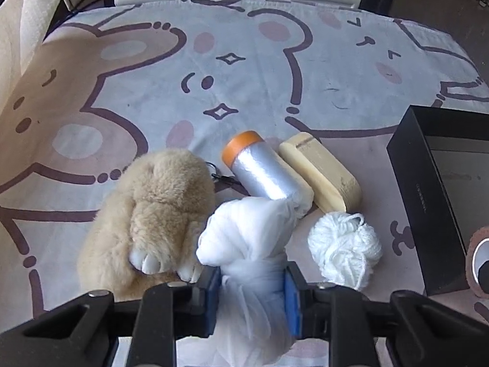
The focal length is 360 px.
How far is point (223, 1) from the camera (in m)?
0.525
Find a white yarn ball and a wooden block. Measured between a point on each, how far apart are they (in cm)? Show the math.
White yarn ball: pixel (345, 248), depth ≈ 28.0 cm
Wooden block: pixel (335, 187), depth ≈ 30.8 cm
Gap in the image plane ≈ 4.9 cm
Depth gap = 30.8 - 28.0 = 2.8 cm
Distance = √(gap in the image plane² + depth gap²) = √(4.9² + 2.8²) = 5.6 cm
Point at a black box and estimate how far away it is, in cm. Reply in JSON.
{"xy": [469, 170], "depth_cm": 38.8}
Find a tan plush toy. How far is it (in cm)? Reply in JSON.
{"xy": [145, 231], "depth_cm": 23.7}
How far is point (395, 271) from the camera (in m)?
0.314
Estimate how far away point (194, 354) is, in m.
0.264
